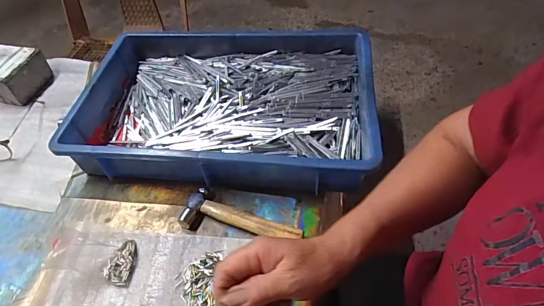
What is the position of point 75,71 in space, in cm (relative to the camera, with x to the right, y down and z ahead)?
(-38.5, -16.0, 66.1)

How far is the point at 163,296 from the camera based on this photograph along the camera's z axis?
15.52 inches

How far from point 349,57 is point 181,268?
405 millimetres

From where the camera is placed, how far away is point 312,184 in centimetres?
46.6

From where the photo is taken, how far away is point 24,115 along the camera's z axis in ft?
1.893

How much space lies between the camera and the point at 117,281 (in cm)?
40.2

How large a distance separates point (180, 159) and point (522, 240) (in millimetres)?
341

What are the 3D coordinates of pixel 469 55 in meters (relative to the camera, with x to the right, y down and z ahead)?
(0.698, -0.348, 1.359)

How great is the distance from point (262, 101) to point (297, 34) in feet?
0.444

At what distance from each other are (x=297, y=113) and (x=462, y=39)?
116.7 centimetres

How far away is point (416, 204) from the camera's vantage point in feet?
1.101

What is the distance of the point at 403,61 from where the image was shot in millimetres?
1388

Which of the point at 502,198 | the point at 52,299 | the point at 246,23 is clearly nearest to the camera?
the point at 502,198

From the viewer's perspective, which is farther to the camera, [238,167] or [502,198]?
[238,167]

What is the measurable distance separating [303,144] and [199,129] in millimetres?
157

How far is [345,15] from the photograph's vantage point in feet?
5.284

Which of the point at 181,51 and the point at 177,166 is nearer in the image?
the point at 177,166

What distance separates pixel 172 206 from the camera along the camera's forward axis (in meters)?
0.472

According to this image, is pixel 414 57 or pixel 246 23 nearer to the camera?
pixel 414 57

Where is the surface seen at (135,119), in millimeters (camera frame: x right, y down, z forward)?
(-225, -56, 563)

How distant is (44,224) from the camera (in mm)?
458

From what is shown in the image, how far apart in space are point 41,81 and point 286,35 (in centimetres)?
46.2

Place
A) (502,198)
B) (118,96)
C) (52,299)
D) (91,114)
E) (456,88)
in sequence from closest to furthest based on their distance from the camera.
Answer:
(502,198)
(52,299)
(91,114)
(118,96)
(456,88)
